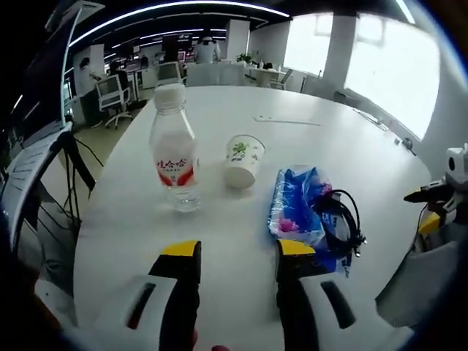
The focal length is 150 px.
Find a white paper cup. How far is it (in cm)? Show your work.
Location: (246, 150)
Edges: (233, 187), (250, 135)
Apparent span = √((250 − 233)² + (187 − 135)²) = 55 px
True span ≈ 10.0 cm
Distance from the camera = focal length × true span ÷ apparent span = 150 × 10.0 ÷ 55 = 27.3 cm
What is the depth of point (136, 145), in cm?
34.5
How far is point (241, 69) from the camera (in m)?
0.975
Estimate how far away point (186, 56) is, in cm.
238.4
